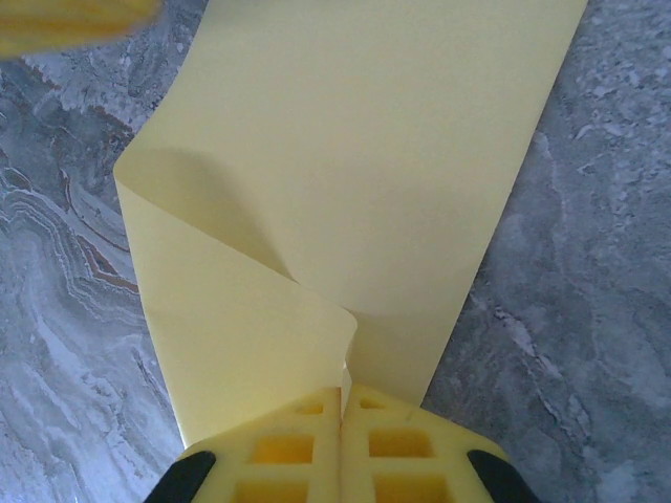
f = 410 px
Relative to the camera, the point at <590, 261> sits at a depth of 8 centimetres.
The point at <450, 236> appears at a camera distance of 9 centimetres.
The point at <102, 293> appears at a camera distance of 13 centimetres.
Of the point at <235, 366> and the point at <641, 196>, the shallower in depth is the point at <641, 196>.
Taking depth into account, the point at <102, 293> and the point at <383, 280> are 9 centimetres apart.
